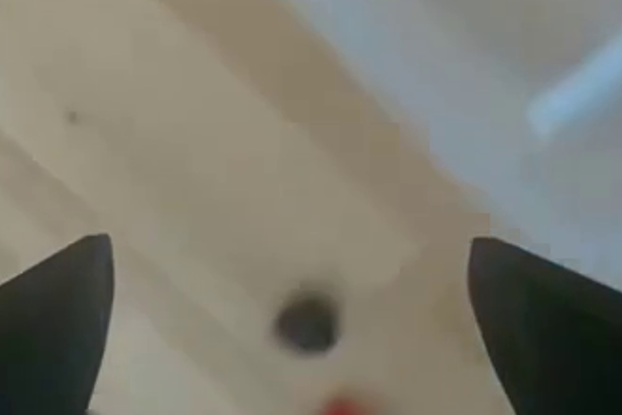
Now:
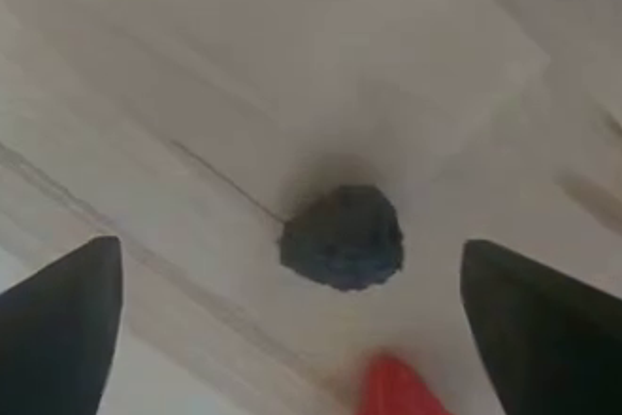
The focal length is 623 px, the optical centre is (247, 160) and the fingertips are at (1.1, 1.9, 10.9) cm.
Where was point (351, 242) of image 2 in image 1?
[310, 329]
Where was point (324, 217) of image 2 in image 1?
[299, 314]
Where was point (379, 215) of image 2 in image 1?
[329, 317]
